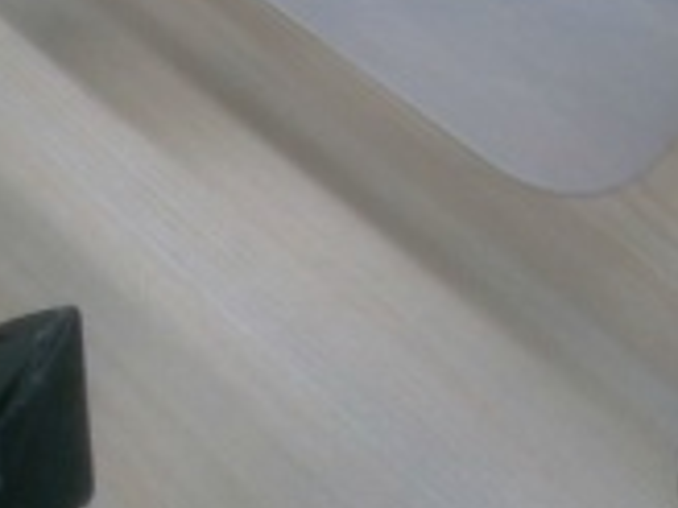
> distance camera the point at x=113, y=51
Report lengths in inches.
About 9.8in.
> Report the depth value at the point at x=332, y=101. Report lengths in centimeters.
About 24.4cm.
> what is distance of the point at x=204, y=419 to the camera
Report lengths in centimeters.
About 20.0cm.
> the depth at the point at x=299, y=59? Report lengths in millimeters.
About 250mm.
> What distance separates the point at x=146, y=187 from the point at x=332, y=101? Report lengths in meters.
About 0.055m.
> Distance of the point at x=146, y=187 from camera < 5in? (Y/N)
N.
